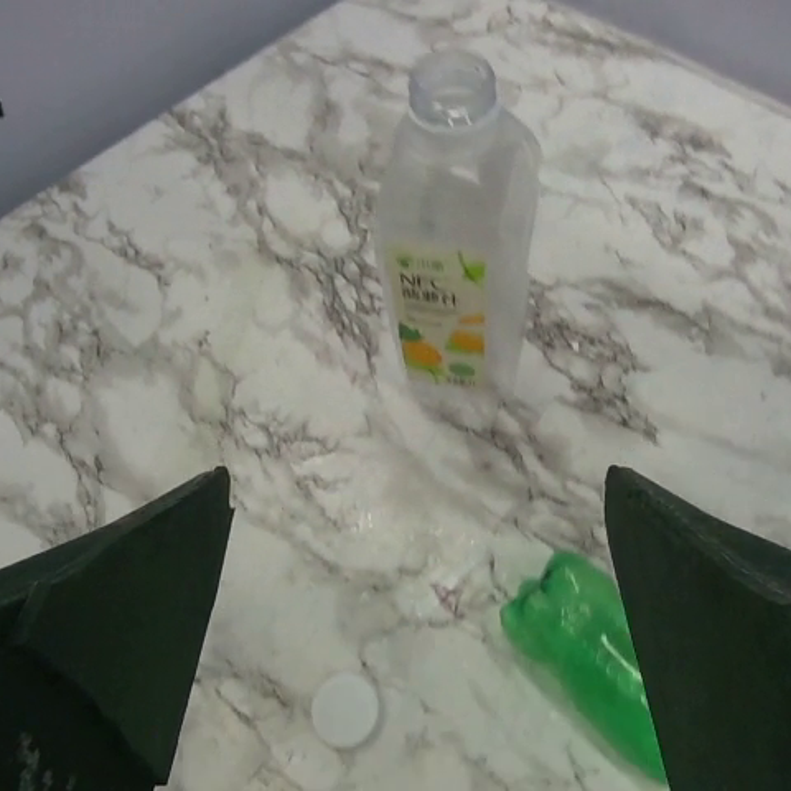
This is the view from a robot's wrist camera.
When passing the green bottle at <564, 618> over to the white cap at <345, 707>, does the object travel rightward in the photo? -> No.
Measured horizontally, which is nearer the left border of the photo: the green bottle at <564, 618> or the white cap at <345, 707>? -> The white cap.
